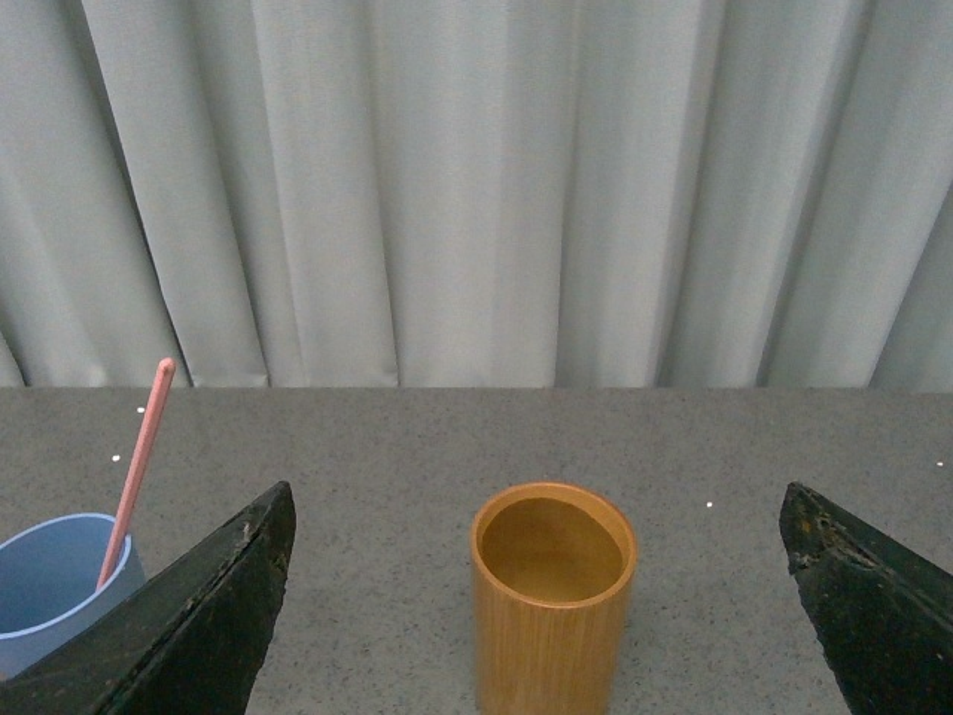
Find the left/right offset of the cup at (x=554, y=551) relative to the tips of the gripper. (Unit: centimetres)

right by 3.7 centimetres

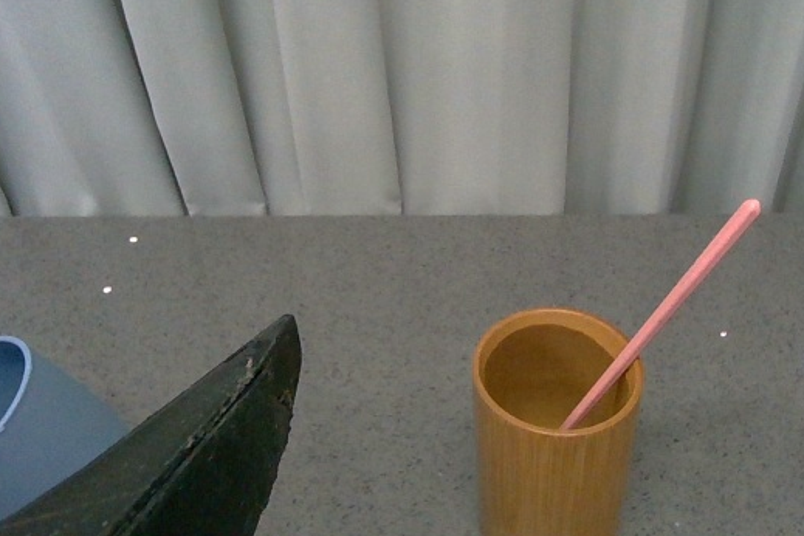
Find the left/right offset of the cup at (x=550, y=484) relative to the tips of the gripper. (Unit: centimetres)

right by 1.9 centimetres

